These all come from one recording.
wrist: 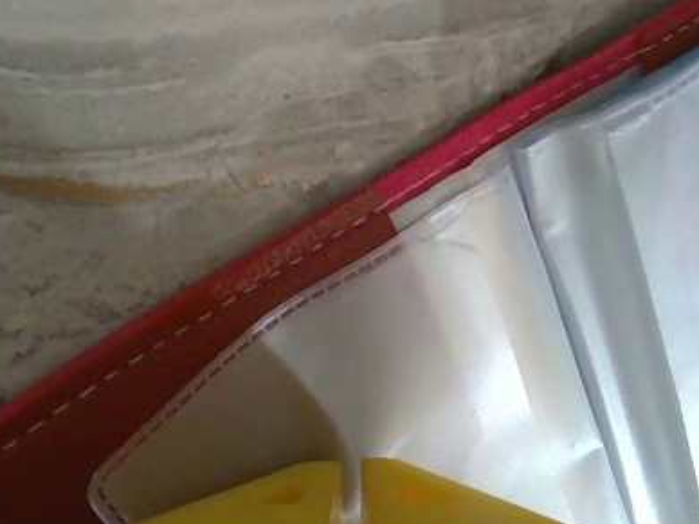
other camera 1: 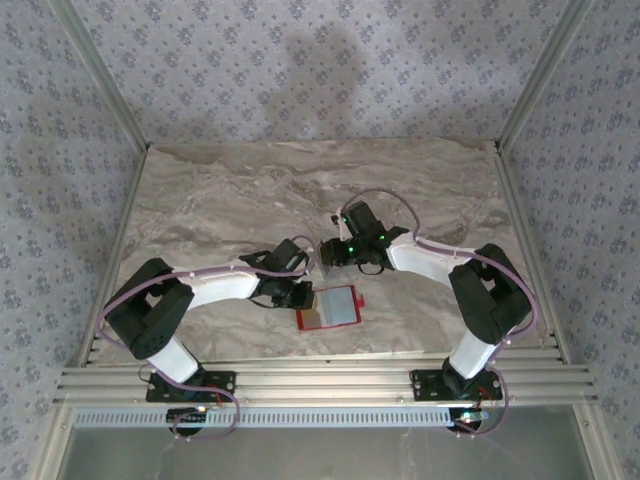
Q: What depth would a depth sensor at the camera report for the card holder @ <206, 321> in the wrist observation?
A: 8.2 centimeters
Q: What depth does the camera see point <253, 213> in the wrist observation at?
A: 8.2 centimeters
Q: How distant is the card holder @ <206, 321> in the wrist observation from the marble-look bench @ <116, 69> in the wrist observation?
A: 3.0 centimeters
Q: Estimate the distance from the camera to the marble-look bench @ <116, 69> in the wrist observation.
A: 7.1 centimeters
